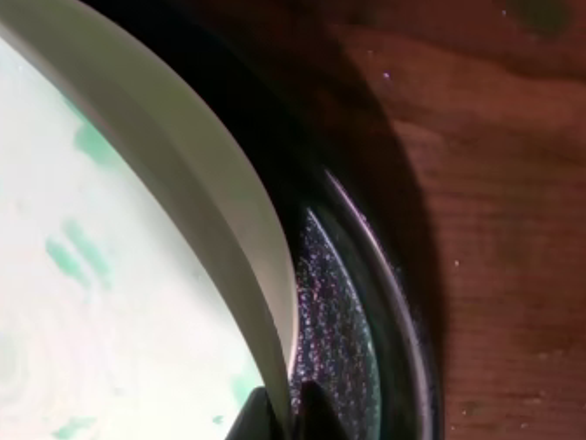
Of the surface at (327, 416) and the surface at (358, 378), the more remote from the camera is the surface at (358, 378).
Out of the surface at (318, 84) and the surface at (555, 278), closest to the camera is the surface at (318, 84).
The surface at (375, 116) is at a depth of 6 inches.
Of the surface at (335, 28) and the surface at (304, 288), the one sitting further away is the surface at (304, 288).
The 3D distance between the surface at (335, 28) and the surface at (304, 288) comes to 3 inches.
